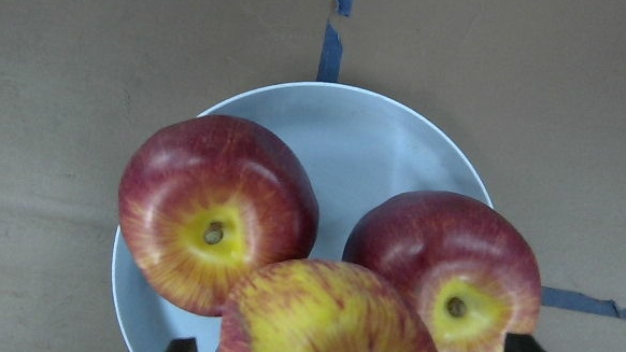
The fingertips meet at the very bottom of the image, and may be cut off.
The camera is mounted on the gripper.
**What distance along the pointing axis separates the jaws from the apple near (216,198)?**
Around 1.8 cm forward.

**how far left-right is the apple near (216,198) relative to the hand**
I'd say 4.5 cm to the left.

